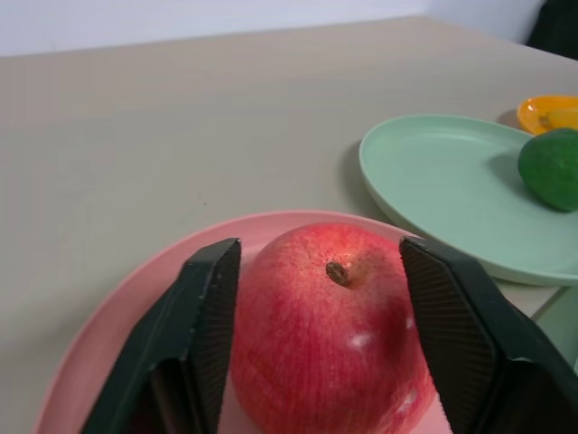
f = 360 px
Between the point at (530,125) and the point at (116,311), what's closest to the camera? Return JSON.
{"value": "point at (116,311)"}
Depth to the point at (567,330), please. Answer in metres. Return JSON.
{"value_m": 0.187}
Estimate how far from the lens the point at (555,222) is. Answer in metres. Return JSON.
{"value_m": 0.252}
How far away from the viewer does the point at (540,173) sit? Answer in metres. Return JSON.
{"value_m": 0.248}
Is the point at (46,258) further back in the scene than the point at (369,400)? Return JSON.
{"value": true}
From the point at (116,311), how far is the point at (540,173)? Answer in metres. Return JSON.
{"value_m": 0.279}
Measure the straight-line distance from the point at (567,330) to the point at (369,400). Answer in metres. Return JSON.
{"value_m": 0.160}
How distant is the point at (530,125) from the point at (46,258)? Answer in metres. Return JSON.
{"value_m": 0.430}
